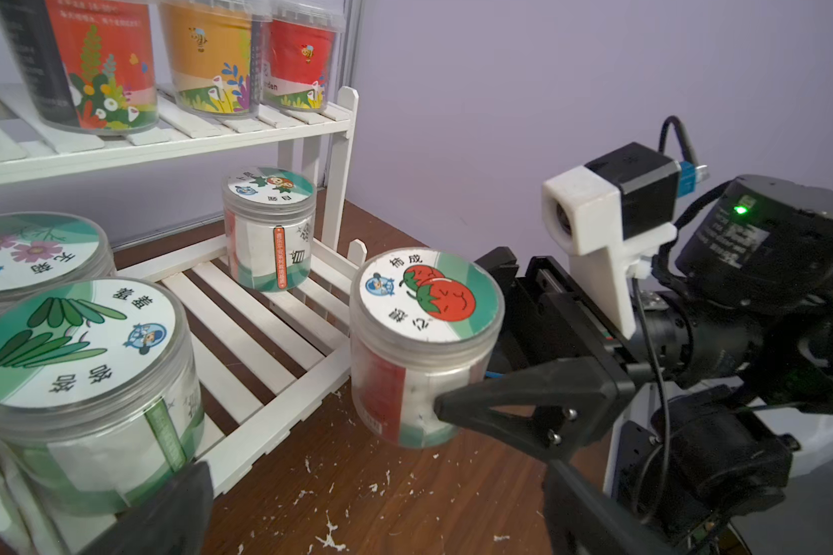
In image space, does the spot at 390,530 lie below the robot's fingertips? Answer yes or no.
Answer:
yes
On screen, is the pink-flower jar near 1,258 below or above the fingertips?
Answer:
above
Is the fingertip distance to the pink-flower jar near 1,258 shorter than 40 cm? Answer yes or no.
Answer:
yes
